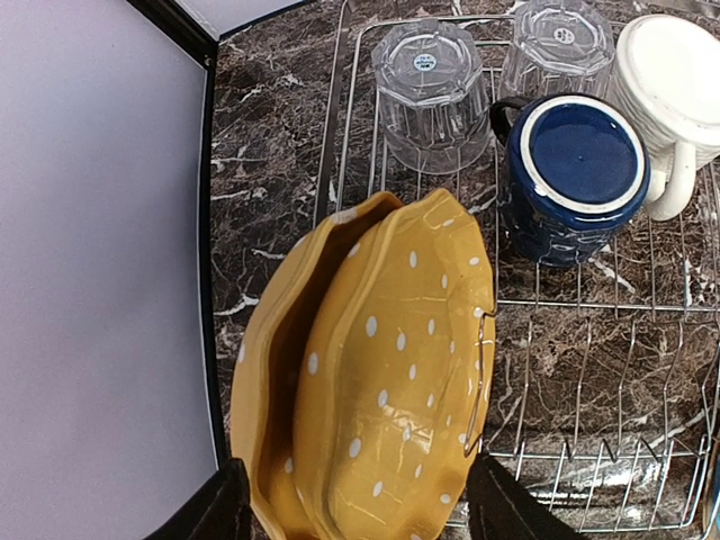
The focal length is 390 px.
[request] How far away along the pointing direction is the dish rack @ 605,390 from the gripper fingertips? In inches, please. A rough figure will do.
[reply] Something like 5 in.
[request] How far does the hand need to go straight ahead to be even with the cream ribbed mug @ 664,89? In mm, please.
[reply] 124 mm.
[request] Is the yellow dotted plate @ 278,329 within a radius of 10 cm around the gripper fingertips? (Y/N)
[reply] Y
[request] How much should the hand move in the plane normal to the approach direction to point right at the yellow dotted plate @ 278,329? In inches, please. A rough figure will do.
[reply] It's 1 in to the left and 1 in up in the gripper's frame.
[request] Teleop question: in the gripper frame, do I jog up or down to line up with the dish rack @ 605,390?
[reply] In the tool frame, the vertical direction toward the dish rack @ 605,390 is down.
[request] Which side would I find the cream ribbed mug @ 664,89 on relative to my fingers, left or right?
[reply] Pretty sure it's right.
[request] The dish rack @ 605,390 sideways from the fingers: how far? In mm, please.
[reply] 190 mm to the right.
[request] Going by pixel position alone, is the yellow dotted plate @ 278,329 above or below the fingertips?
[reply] The yellow dotted plate @ 278,329 appears above the fingertips in the camera image.
